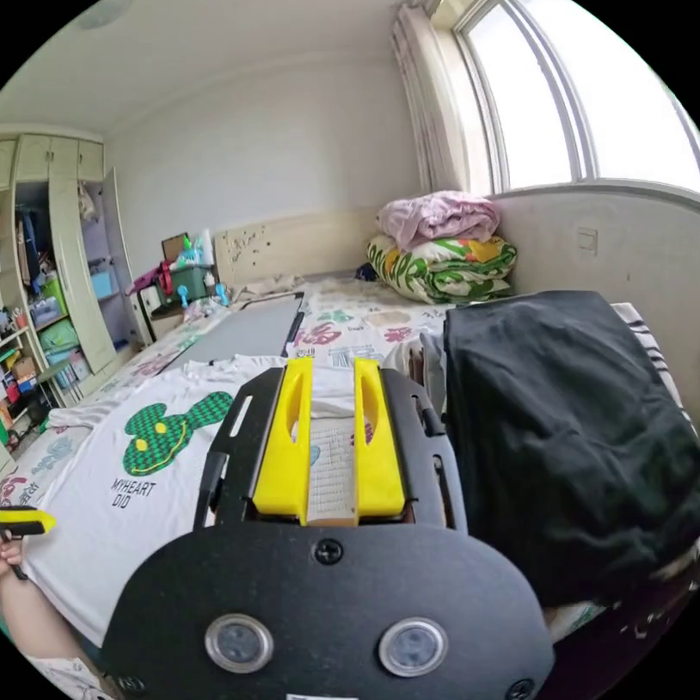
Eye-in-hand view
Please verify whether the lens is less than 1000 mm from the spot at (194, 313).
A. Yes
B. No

B

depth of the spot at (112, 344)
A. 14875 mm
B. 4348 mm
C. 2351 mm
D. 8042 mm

C

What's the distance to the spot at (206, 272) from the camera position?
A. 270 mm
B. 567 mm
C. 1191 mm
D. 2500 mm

D

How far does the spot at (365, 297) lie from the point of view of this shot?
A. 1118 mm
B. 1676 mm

B

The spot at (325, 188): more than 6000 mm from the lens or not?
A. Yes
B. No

B

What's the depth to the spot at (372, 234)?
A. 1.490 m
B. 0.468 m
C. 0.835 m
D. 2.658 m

D

